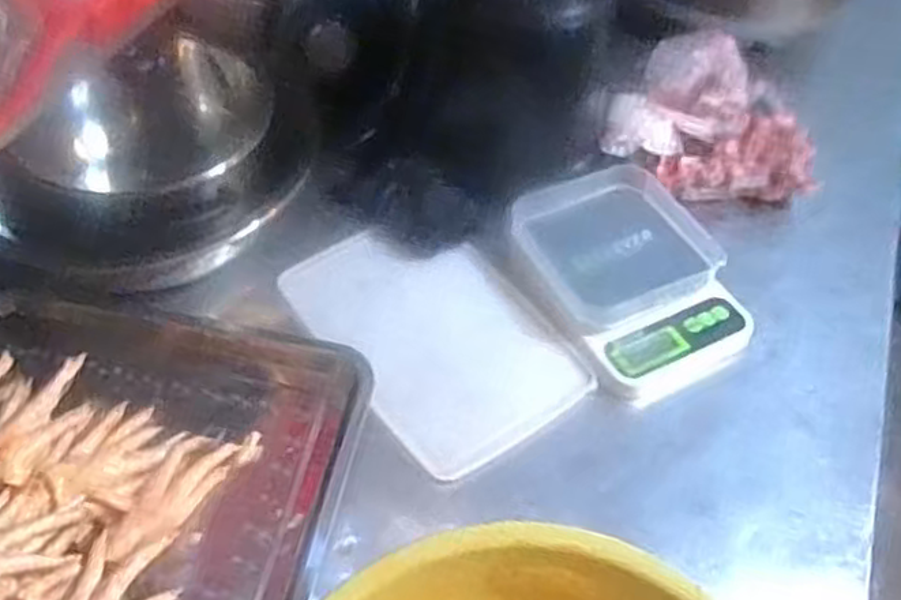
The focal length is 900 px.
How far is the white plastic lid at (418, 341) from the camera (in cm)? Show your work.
Edge pixels: (350, 235), (523, 444)
Real size ≈ 22.6 cm
Apparent size = √((523 − 350)² + (444 − 235)²) = 271 px
Distance from the camera = focal length × real size ÷ apparent size = 900 × 22.6 ÷ 271 = 75.1 cm
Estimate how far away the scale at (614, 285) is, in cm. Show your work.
Edge pixels: (553, 184), (711, 375)
Real size ≈ 21.9 cm
Apparent size = √((711 − 553)² + (375 − 184)²) = 248 px
Distance from the camera = focal length × real size ÷ apparent size = 900 × 21.9 ÷ 248 = 79.5 cm
